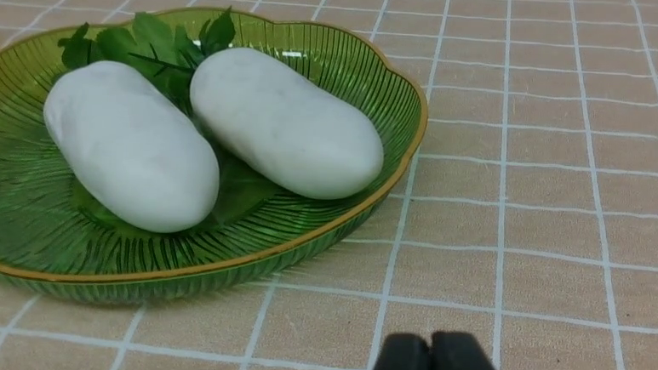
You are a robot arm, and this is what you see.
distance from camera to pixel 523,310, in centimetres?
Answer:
Depth: 32 centimetres.
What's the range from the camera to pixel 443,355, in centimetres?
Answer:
11 centimetres.
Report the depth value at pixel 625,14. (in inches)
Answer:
Estimated at 23 inches.
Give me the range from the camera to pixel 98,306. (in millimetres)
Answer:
The camera is 333 millimetres from pixel 98,306.
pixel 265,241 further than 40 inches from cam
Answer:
no
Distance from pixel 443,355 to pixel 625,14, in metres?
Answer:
roughly 0.54 metres
